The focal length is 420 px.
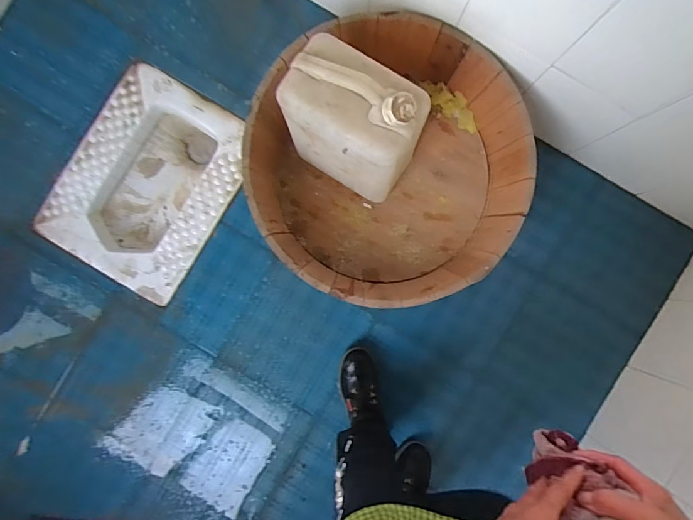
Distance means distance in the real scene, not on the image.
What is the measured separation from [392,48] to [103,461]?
1.199m

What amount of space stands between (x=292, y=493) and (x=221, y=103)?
38.74 inches

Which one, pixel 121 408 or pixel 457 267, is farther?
pixel 121 408

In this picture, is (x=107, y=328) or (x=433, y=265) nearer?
(x=433, y=265)

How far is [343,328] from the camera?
1052 millimetres

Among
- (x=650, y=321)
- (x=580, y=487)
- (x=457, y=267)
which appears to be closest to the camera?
(x=580, y=487)

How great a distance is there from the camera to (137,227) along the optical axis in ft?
3.791

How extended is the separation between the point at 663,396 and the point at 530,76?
28.57 inches

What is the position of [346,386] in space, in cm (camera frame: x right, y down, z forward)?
(-0.1, 30.2, 101.2)

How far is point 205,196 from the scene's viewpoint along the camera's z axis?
1067 mm

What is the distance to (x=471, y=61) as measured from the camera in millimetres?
885

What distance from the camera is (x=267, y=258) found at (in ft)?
3.468

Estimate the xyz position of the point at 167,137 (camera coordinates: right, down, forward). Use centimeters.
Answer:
(-49.3, -33.9, 117.0)

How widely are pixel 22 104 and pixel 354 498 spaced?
1264 millimetres

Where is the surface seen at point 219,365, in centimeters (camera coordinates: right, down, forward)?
(-31.5, 26.0, 104.8)

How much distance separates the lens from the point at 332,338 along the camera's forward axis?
105.6 cm

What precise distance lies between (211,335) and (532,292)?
79.7 cm

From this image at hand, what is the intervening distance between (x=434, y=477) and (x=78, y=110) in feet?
4.285

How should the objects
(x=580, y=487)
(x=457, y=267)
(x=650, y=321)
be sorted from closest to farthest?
(x=580, y=487), (x=457, y=267), (x=650, y=321)

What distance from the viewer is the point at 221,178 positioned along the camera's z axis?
3.514 feet

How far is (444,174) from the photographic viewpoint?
101.1 cm

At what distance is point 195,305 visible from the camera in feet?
3.462
